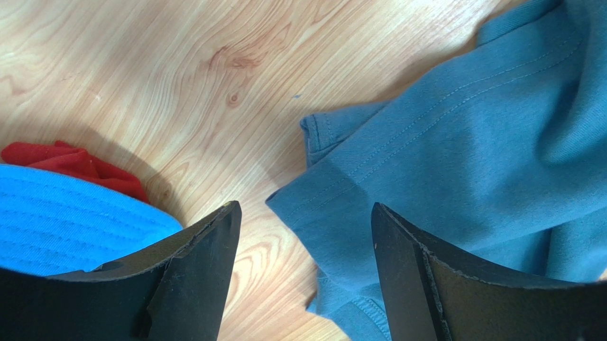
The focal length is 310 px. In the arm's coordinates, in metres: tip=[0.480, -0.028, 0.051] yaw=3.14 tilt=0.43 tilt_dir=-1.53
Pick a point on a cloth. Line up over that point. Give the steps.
Cloth: pixel (62, 159)
Going straight down, the gripper lands at: (306, 201)
Gap right in the picture ≈ -0.120 m
Gap up in the picture ≈ 0.023 m
Picture right, in the arm's axes = (cos(yaw), sin(yaw)) = (cos(3.14), sin(3.14)) = (-1.000, 0.002)
Picture up, in the arm's axes = (-sin(yaw), cos(yaw)) = (-0.002, -1.000)
Move = gap right · picture right + gap up · picture up = -0.120 · (-1.000, 0.002) + 0.023 · (-0.002, -1.000) = (0.120, -0.023) m
New position = tip + move = (0.480, -0.028) + (0.120, -0.023) = (0.600, -0.051) m
Distance to move = √(0.120² + (-0.023)²) = 0.122 m
Lined up already (within 0.02 m)? 0.122 ≥ 0.02, so no
